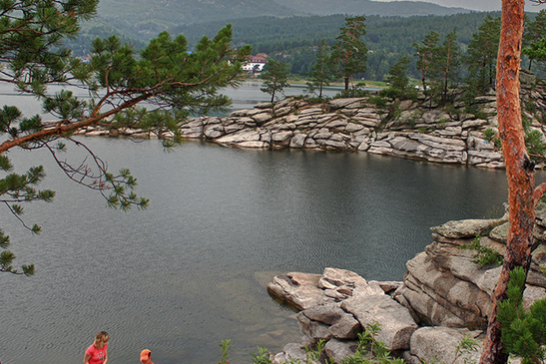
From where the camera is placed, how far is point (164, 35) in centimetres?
745

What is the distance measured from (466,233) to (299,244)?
7.60 m

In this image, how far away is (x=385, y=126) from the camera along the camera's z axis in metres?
43.6

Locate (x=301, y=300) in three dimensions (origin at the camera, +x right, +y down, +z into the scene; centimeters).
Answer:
(90, 335, 1391)

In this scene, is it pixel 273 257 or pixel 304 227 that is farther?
pixel 304 227

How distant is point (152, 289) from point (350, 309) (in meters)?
6.26

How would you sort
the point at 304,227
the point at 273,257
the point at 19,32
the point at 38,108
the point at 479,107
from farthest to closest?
1. the point at 38,108
2. the point at 479,107
3. the point at 304,227
4. the point at 273,257
5. the point at 19,32

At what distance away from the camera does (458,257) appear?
38.2 feet

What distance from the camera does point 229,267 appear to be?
1649 cm

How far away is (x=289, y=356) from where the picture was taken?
1102 cm

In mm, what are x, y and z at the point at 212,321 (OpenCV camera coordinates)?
(-1490, 3642, 13350)

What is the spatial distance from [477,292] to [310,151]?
30821 millimetres

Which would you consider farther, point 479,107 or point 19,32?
point 479,107

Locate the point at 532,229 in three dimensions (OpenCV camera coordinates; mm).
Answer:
(2729, 513, 4702)

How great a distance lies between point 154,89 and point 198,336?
7288 mm

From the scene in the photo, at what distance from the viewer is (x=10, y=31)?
23.6 feet

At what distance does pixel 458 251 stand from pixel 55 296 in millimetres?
11145

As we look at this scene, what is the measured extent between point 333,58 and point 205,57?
45.6 meters

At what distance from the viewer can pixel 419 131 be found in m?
40.7

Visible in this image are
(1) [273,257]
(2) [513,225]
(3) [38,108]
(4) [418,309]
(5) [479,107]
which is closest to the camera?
(2) [513,225]

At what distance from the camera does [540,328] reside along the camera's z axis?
3.39 metres

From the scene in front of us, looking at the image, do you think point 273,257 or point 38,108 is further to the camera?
point 38,108

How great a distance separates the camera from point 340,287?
1427 centimetres
